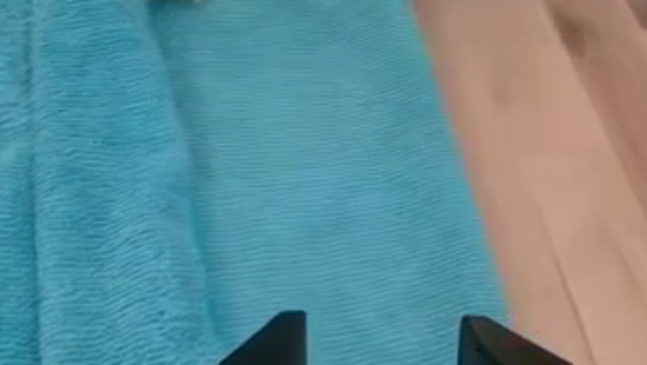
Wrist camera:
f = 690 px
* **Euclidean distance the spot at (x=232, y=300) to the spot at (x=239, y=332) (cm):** 1.1
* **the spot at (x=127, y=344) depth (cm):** 20.3
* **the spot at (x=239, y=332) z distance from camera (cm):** 21.2
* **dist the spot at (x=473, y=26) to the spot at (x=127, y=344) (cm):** 19.6
